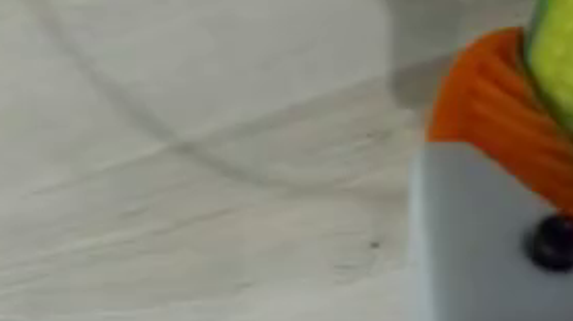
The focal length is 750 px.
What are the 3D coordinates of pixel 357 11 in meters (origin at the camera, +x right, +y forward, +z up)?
(0.027, 0.278, 0.056)

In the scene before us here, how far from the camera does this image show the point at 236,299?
33.8 cm

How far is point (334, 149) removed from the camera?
303 millimetres

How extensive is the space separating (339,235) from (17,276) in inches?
5.67

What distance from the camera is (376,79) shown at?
0.288 m

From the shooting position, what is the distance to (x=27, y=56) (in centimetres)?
31.2

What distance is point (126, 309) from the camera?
35.0 centimetres

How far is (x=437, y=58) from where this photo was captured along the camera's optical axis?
0.279 m

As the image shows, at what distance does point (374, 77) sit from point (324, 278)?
0.093 m

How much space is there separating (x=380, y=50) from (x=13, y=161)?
0.529 ft

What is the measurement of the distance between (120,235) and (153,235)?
1.4 centimetres

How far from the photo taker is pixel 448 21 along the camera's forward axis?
0.273 meters

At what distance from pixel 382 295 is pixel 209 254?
2.98 inches

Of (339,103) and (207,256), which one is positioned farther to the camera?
(207,256)

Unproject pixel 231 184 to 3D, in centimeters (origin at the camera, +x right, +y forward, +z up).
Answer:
(-2.2, 31.7, -0.9)

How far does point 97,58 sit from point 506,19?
0.160 metres

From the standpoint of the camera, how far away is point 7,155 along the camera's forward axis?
332 millimetres

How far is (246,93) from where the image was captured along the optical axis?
0.301 meters

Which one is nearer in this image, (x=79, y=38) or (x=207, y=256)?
(x=79, y=38)

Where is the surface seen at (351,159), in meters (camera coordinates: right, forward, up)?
(0.027, 0.303, 0.000)
